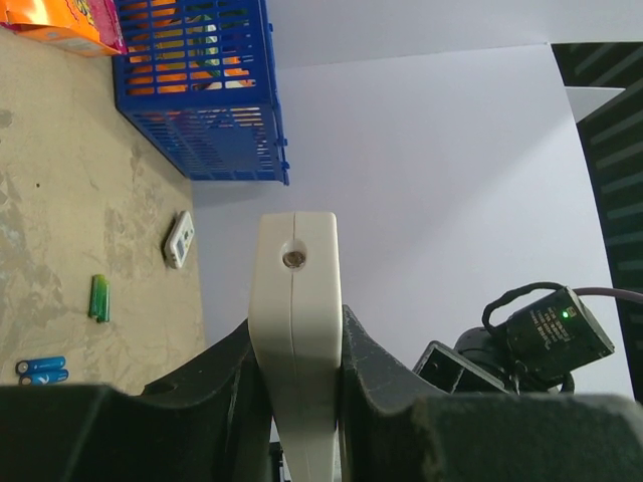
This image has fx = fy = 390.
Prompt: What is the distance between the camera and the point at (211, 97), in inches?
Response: Roughly 19.3 in.

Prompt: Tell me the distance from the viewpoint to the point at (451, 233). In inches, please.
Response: 34.7 in or so.

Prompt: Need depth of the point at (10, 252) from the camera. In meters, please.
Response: About 0.283 m from the camera.

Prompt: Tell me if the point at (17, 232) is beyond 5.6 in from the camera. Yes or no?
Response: yes

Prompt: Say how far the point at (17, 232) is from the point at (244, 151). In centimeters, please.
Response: They're about 40.4 cm apart.

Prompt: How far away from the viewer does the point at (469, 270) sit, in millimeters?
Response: Approximately 870 mm.

